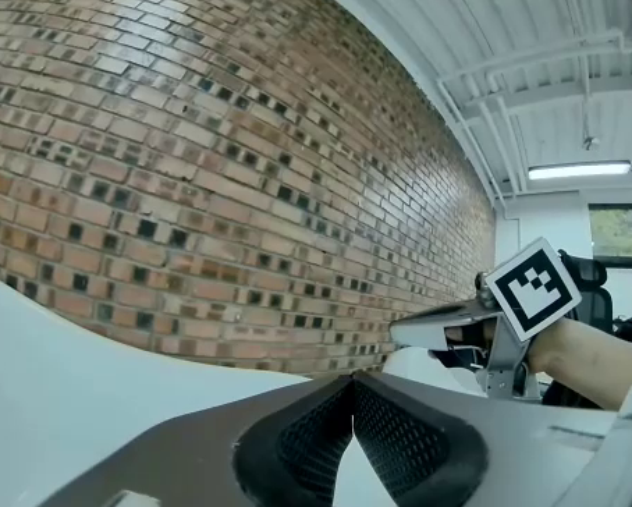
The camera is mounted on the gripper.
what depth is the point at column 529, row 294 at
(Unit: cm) The camera is separated from the point at column 529, row 294 by 11.5 centimeters.
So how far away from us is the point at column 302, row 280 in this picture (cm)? Along the camera's viewing axis, the point at column 302, row 280 is 74.7 centimeters out.
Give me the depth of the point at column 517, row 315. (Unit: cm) Seen from the camera, the point at column 517, row 315 lies at a depth of 11.9 centimeters.
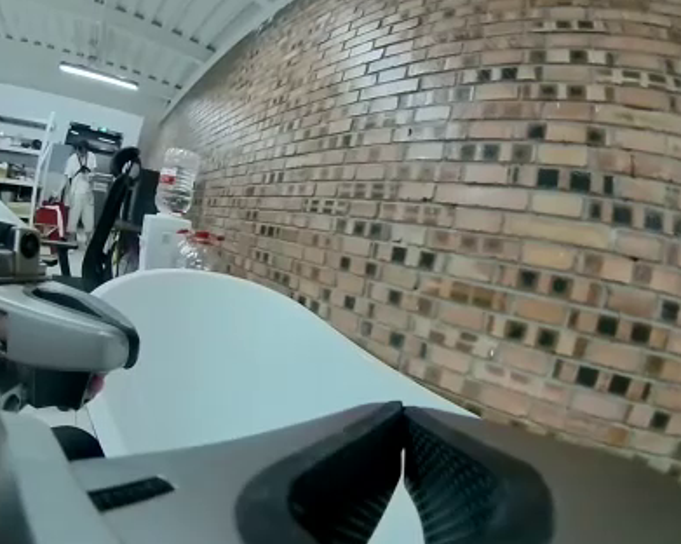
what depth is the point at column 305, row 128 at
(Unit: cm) The camera is separated from the point at column 305, row 128 by 105.5 centimeters.
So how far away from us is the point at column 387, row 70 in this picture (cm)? Along the camera's viewing axis, the point at column 387, row 70 is 77.3 centimeters out.
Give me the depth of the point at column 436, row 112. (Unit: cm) Seen from the camera, the point at column 436, row 112 lies at a depth of 64.6 centimeters.
